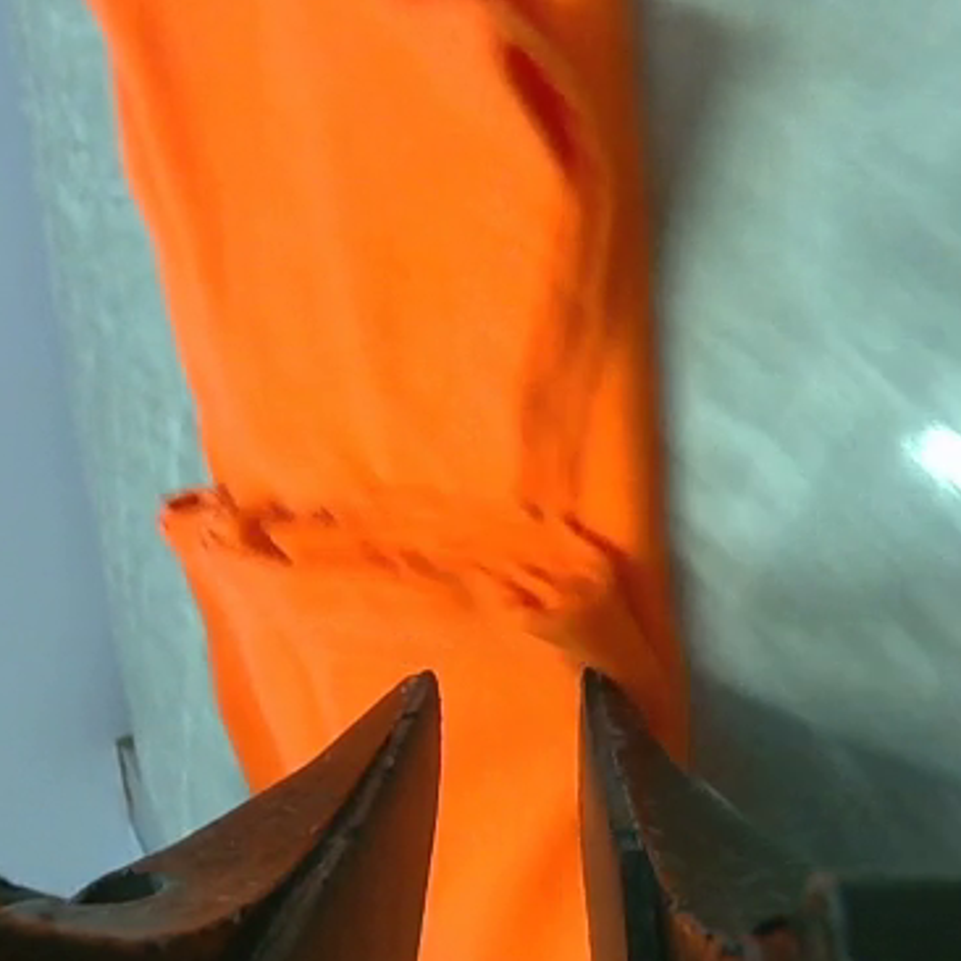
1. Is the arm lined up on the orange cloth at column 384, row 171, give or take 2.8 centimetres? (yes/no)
no
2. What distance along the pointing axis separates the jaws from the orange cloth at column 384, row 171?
approx. 7.4 centimetres
